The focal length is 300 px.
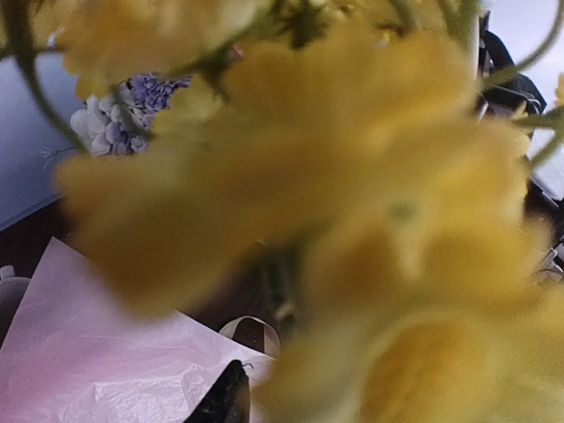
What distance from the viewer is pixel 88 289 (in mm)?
208

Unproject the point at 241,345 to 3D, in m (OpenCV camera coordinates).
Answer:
(-0.069, 0.183, 0.403)

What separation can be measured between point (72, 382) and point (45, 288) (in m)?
0.134

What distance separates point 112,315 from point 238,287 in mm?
302

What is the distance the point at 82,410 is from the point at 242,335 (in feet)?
0.876

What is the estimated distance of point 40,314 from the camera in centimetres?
17.0

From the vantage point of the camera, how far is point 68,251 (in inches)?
7.52

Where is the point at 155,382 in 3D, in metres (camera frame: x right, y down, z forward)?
(-0.165, 0.200, 0.303)

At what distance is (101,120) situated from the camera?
0.188 metres

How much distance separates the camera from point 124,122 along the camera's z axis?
199 millimetres

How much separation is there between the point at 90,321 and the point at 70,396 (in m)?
0.131

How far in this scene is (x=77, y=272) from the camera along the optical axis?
199 mm

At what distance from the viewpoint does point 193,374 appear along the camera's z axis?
0.339 meters

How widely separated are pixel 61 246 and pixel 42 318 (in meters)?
0.062

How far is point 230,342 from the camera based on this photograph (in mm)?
389

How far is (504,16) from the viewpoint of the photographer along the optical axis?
0.362 meters

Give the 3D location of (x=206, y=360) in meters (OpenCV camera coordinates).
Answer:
(-0.111, 0.188, 0.357)
